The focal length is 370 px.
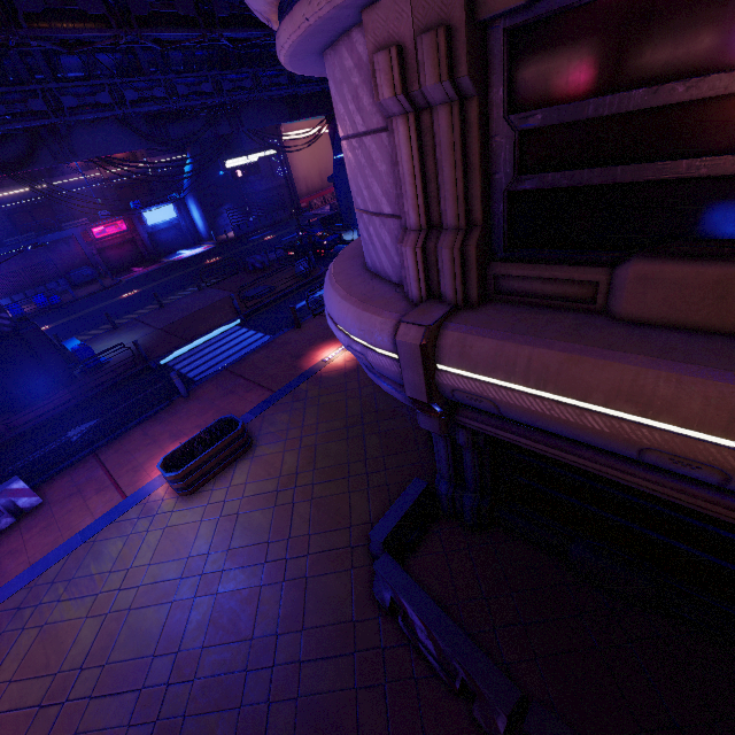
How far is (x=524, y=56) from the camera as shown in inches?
131

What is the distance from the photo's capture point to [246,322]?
747 inches

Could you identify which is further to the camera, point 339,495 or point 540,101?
point 339,495

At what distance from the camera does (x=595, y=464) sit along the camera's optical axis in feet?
13.3

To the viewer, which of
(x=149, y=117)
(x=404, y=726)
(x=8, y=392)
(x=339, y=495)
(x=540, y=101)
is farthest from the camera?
(x=149, y=117)

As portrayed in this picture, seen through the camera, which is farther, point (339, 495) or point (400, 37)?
point (339, 495)

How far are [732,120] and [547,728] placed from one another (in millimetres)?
6042

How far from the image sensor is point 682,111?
288 cm

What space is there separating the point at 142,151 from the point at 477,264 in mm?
51433

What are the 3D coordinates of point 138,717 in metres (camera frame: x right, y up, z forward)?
(-3.52, -5.38, 5.65)

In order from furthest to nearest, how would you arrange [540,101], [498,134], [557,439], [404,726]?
[404,726] > [557,439] > [498,134] > [540,101]

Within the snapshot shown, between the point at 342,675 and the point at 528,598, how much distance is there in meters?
3.14

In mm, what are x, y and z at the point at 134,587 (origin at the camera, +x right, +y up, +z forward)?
(-4741, -4484, 7492)

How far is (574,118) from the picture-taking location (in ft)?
10.8

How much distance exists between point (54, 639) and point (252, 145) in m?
44.7

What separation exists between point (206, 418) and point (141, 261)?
35919 mm

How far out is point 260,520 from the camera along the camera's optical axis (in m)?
8.23

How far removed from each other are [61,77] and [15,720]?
23.2 m

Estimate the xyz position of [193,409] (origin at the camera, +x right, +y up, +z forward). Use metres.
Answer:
(-6.00, -1.44, 12.66)

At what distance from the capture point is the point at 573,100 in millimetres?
3271

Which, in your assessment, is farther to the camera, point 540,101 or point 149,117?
point 149,117

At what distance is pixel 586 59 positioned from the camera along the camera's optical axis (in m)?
3.08

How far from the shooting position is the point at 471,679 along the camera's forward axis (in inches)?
184
